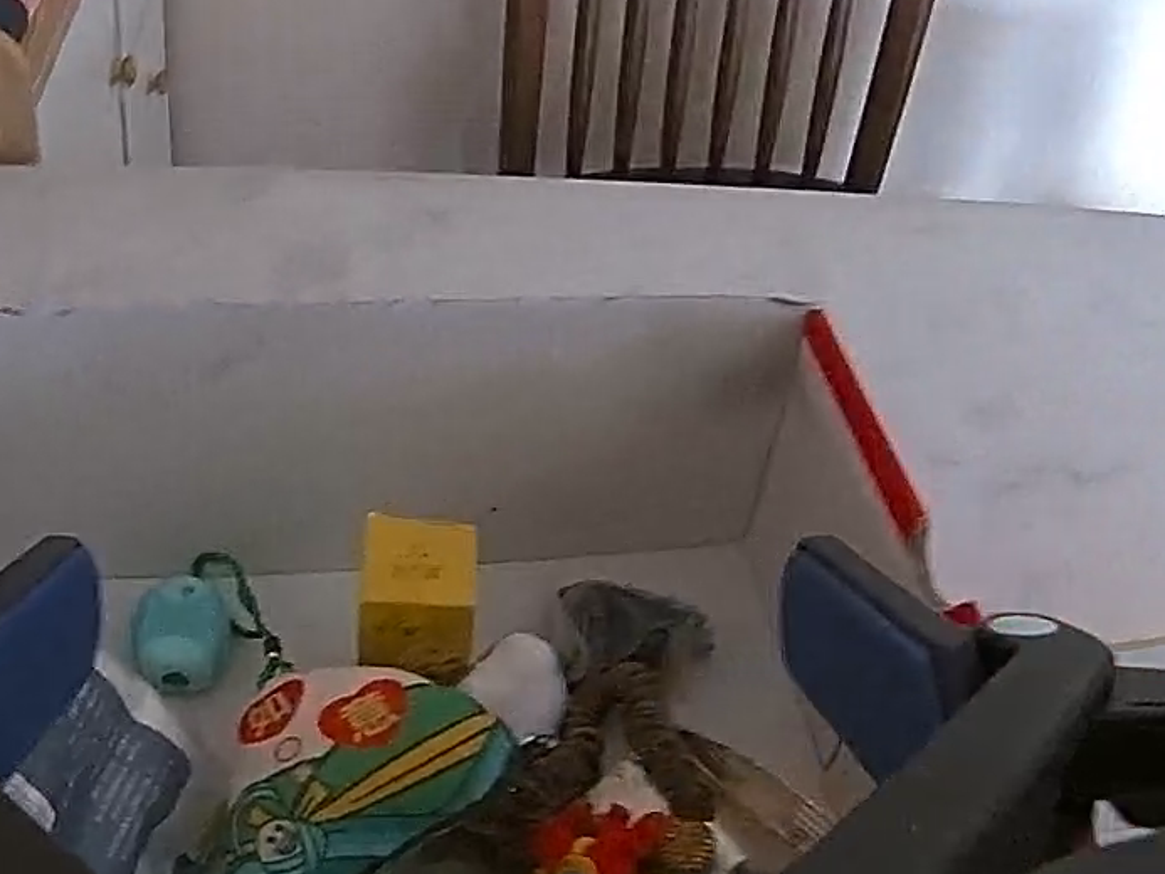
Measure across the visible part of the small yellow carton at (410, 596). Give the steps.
Physical size ≈ 3.1 cm
Opposite edges: (356, 594), (476, 599)
Size in the image = sqrt((476 - 356)^2 + (599 - 594)^2) = 120 px
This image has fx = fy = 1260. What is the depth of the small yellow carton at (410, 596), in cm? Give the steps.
Distance = focal length * physical size / size in the image = 1260 * 3.1 / 120 = 32.5 cm
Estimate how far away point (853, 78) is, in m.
1.26
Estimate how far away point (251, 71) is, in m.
1.29
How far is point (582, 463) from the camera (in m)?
0.40
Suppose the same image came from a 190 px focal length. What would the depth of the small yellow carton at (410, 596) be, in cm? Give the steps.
Distance = focal length * physical size / size in the image = 190 * 3.1 / 120 = 4.9 cm
